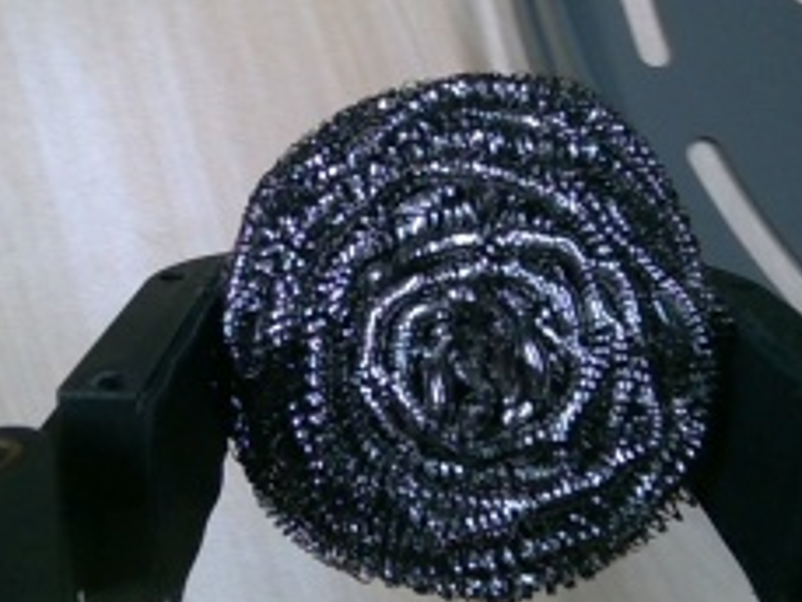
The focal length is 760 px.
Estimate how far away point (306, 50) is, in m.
0.198
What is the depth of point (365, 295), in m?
0.069
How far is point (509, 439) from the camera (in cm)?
6.6
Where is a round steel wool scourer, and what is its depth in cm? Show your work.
Position in the image: (471, 316)
Edge pixels: (454, 598), (487, 74)
Size in the image = sqrt((487 - 454)^2 + (598 - 74)^2) = 525 px
Physical size: about 4.9 cm
Distance from the camera = focal length * physical size / size in the image = 760 * 4.9 / 525 = 7.1 cm
